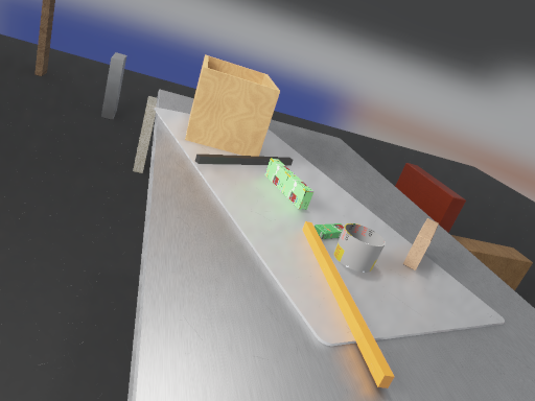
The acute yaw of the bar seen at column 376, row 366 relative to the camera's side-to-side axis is 80°.
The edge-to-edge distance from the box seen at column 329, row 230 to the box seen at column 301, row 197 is 2 inches.
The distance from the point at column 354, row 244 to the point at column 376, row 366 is 7 inches.
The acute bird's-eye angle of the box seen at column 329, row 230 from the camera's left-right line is 36°.
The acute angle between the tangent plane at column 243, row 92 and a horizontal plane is 90°.
